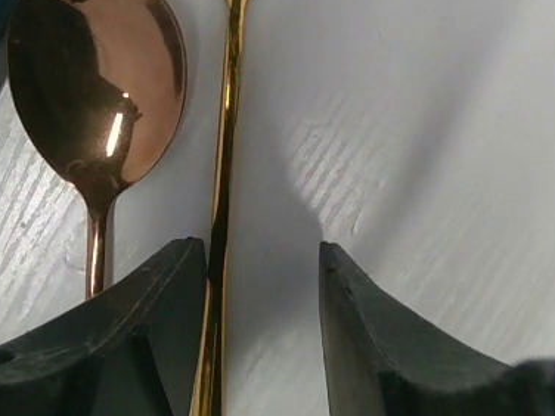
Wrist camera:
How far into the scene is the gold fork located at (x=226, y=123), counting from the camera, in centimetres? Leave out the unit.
14.4
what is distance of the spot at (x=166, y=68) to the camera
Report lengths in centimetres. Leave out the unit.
12.9
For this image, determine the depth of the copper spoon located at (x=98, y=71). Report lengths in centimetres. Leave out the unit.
12.5
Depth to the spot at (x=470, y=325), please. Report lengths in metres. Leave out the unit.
0.169
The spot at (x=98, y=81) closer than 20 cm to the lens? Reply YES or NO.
YES
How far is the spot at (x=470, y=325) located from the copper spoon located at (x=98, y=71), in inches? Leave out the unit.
4.8
